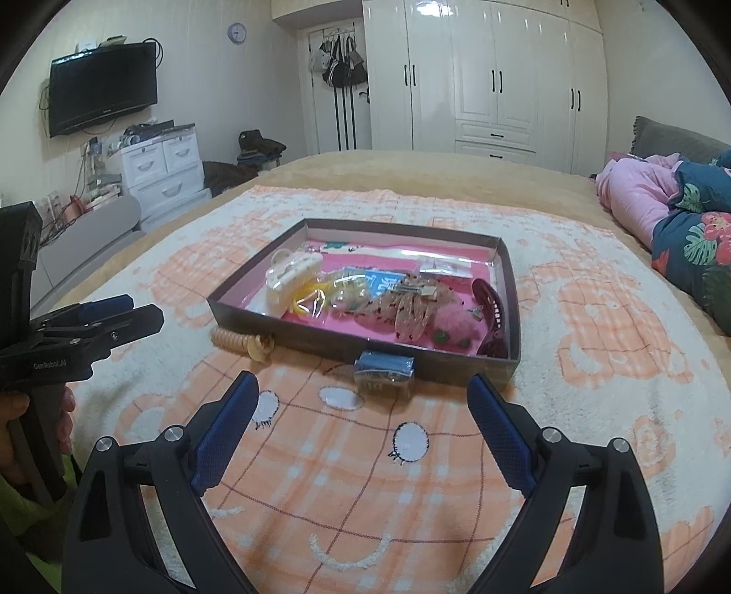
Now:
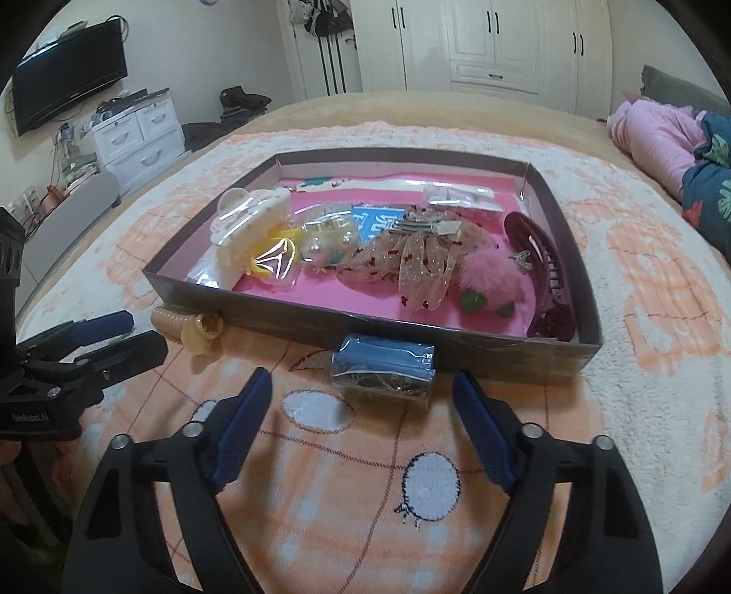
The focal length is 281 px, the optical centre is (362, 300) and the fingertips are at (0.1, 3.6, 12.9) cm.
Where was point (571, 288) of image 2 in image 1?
[510, 329]
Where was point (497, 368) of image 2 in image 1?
[452, 375]
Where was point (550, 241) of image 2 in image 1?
[500, 300]
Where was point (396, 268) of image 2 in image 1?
[394, 315]
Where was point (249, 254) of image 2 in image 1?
[292, 298]
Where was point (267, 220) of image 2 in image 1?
[306, 275]
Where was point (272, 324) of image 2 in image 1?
[309, 344]
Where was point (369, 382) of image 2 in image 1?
[375, 377]
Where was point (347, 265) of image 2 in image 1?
[361, 311]
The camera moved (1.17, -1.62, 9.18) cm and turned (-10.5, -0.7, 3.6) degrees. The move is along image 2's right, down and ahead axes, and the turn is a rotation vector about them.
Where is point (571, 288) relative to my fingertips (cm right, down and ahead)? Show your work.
Match in image 1: (510, 329)
Lens distortion: too large to triangulate
Depth ≈ 13.1 cm
Right of the camera ≈ 12.2 cm
Down from the camera ≈ -0.7 cm
From the fingertips = (right, down, depth) - fingertips = (12.2, -0.7, 13.1) - (0.1, 3.6, 12.9) = (12.1, -4.3, 0.2) cm
Would the fingertips close on that exact spot? no
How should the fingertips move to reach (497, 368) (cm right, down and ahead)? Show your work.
Match in image 1: (452, 375)
Lens distortion: significant, but it mostly cancels in the depth
With the camera's turn undone = (452, 375) rotated by (10.5, 0.7, -3.6) degrees = (456, 316)
Shift in y = 316 - 368 = -52 px
Pixels from centre = 316 - 300 = 16 px
Depth = (focal length * move down - pixels from centre * move ahead) / shift = (281 * (-1.62) - 16 * 9.18) / (-52) = (-455.22 - 146.88) / (-52) = -602.1 / (-52) = 11.6 cm
Right of the camera ≈ 6.2 cm
Down from the camera ≈ 3.1 cm
From the fingertips = (right, down, depth) - fingertips = (6.2, 3.1, 11.6) - (0.1, 3.6, 12.9) = (6.1, -0.5, -1.3) cm
Would the fingertips close on that exact spot? no
